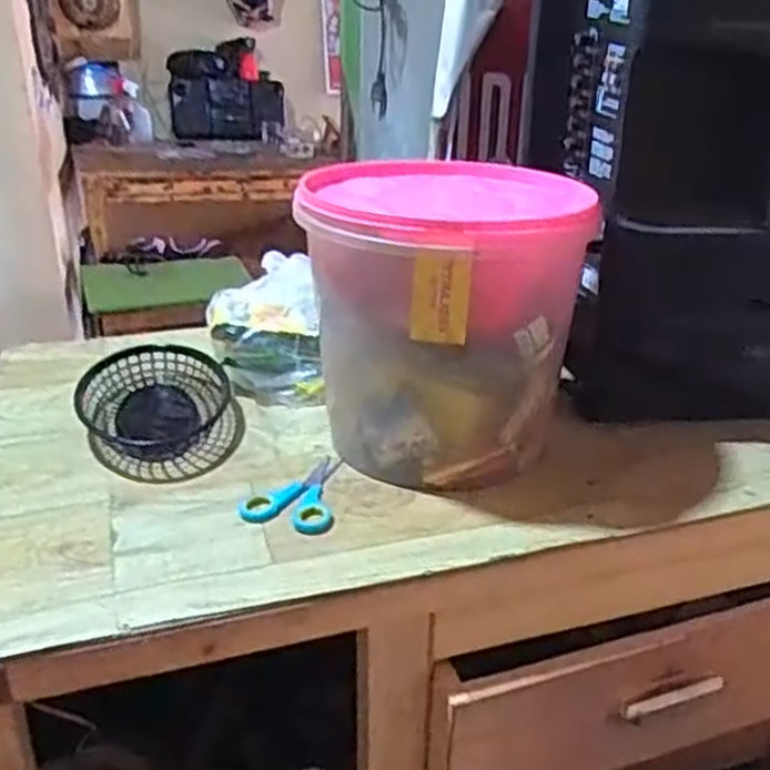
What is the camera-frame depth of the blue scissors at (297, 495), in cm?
74.3
